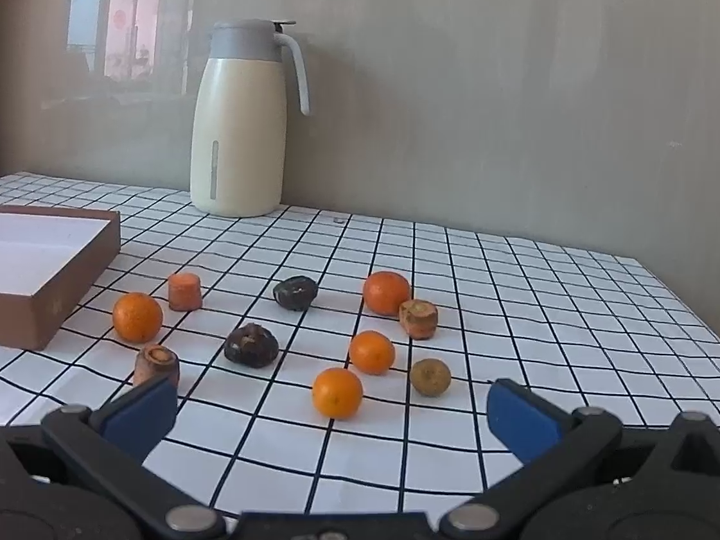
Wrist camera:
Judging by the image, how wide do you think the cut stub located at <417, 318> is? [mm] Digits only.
33
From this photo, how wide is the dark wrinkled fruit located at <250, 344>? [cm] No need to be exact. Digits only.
4
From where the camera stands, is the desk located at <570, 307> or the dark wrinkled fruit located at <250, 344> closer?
dark wrinkled fruit
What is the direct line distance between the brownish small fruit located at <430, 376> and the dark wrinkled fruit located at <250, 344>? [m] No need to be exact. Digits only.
0.13
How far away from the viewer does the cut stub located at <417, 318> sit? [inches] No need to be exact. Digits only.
15
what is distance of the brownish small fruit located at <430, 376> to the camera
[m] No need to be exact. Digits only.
0.31
